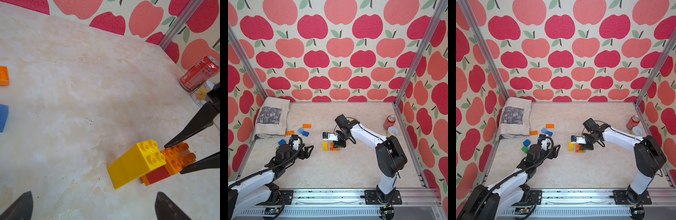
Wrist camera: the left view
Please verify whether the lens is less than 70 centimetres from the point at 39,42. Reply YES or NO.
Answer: YES
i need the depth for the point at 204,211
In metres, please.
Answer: about 0.280 metres
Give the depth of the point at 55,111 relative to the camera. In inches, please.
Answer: about 9.4 inches
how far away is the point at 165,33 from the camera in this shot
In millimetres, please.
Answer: about 825 millimetres
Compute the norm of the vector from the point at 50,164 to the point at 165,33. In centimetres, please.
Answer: about 86.0 centimetres
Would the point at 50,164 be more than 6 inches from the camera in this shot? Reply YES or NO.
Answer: YES
